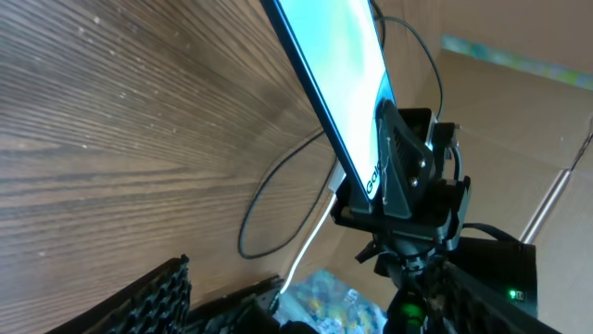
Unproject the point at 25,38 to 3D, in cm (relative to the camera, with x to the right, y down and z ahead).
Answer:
(-13.9, -6.6, 15.3)

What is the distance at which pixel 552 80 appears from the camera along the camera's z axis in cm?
81.3

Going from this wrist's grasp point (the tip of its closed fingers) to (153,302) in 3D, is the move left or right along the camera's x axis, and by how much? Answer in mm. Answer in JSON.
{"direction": "left", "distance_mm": 36}

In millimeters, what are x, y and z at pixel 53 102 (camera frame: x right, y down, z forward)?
(-143, -38, 175)

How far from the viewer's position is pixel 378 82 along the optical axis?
7.46 inches

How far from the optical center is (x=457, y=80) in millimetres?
920

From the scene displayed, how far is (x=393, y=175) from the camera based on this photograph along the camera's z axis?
0.665 feet

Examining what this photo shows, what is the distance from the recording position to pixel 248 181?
1.272ft

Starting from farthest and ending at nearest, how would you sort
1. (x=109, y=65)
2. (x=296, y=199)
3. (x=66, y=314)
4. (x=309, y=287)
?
1. (x=309, y=287)
2. (x=296, y=199)
3. (x=66, y=314)
4. (x=109, y=65)

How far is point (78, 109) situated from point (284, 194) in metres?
0.34

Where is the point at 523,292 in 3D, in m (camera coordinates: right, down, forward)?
(0.180, 0.099, 0.237)

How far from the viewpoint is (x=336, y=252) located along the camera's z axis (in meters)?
1.03

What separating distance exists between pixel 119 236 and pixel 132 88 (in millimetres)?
130

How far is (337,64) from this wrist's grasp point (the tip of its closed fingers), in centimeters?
10.3

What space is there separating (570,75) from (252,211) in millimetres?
912

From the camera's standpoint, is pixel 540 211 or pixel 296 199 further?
pixel 540 211

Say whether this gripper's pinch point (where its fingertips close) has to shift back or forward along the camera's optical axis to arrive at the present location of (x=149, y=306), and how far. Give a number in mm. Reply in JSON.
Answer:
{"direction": "back", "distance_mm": 19}

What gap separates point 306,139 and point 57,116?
32.7 centimetres

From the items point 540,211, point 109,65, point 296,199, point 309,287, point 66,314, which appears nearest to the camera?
point 109,65

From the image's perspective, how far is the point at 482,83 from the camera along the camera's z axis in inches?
34.99

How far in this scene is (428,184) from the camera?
0.761ft

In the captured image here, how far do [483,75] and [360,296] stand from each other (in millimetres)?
782

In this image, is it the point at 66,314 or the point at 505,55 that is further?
the point at 505,55

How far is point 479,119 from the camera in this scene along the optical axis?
883mm

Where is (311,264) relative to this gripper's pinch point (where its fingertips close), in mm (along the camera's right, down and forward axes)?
(43, 245, 771)

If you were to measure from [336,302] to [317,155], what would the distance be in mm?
692

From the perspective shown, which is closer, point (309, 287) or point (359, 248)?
point (359, 248)
